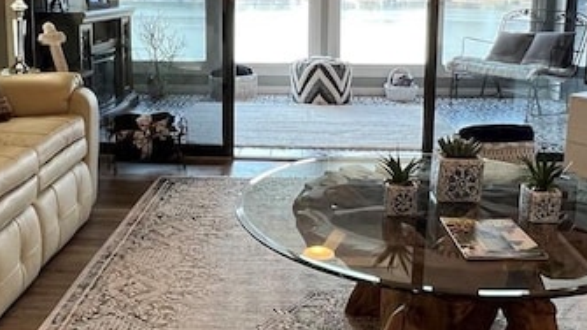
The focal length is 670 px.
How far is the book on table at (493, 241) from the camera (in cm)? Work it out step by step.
Edge pixels: (440, 218), (545, 258)
Real span: about 32.0 cm
Span in the image = sqrt((545 - 440)^2 + (258 - 218)^2) = 112 px
Depth = focal length * real span / span in the image = 670 * 32.0 / 112 = 191.4 cm
